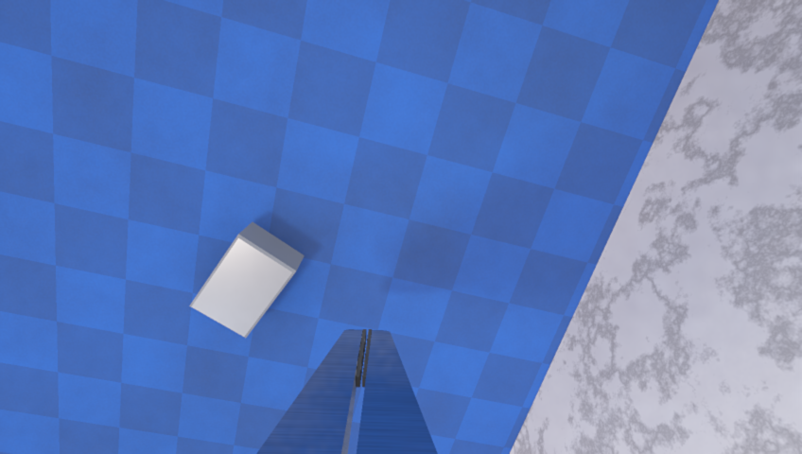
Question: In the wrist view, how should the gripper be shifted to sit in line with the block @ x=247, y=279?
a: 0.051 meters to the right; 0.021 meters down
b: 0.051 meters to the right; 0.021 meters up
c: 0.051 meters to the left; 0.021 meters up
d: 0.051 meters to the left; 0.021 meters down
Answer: c

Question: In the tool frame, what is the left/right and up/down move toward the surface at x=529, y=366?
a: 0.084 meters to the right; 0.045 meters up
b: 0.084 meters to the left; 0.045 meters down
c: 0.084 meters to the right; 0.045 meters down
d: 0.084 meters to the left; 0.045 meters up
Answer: c

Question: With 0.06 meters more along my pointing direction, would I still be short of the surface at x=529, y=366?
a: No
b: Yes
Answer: a

